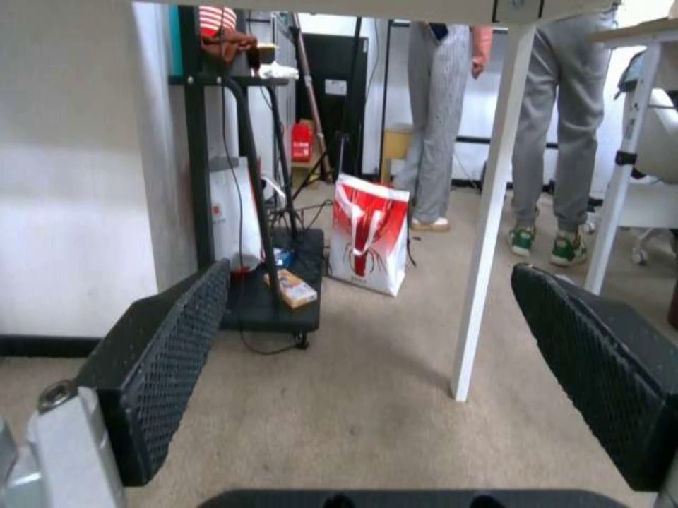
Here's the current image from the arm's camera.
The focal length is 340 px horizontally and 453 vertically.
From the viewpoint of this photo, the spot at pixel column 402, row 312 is 121.6 centimetres away.
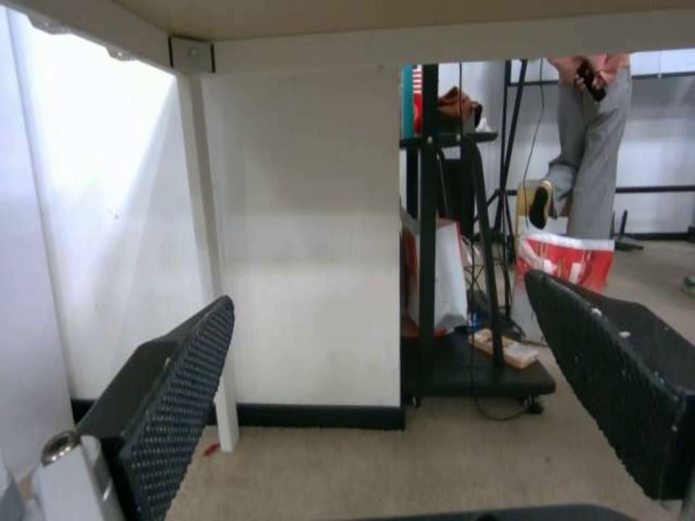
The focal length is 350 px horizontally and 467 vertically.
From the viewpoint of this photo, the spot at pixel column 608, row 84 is 158.1 centimetres away.
